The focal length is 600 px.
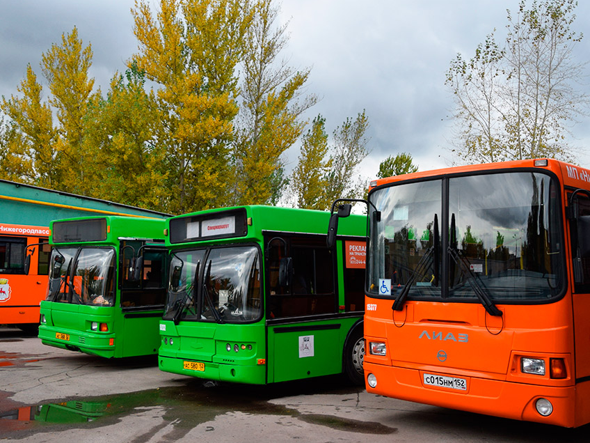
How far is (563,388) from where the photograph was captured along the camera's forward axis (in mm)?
5629

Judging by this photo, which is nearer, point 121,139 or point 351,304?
point 351,304

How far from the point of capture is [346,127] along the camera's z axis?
117ft

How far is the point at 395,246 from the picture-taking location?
7.01 m

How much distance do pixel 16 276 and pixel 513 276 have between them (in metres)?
15.8

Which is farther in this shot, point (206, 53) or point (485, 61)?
point (206, 53)

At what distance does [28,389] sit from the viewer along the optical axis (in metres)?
9.75

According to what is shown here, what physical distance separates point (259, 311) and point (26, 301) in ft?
39.5

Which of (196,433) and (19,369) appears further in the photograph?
(19,369)

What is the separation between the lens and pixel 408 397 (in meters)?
6.72

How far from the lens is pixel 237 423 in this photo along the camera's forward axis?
7509 mm

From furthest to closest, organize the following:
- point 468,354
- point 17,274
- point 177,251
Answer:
point 17,274, point 177,251, point 468,354

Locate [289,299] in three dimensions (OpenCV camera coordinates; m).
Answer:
(-0.08, 1.19, 9.18)

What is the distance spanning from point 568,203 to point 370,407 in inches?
160

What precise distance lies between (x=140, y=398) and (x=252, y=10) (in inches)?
909

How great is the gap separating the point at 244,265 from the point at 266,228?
0.62 m

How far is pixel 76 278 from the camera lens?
12.1 m

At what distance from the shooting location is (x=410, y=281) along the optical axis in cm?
678

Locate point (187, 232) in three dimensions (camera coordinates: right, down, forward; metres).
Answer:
(-1.77, 0.19, 9.94)

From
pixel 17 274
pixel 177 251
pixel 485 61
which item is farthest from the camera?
pixel 485 61

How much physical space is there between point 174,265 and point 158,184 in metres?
17.7

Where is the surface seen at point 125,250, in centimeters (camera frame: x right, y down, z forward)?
(-327, 56, 1169)

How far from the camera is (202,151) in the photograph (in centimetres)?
2764
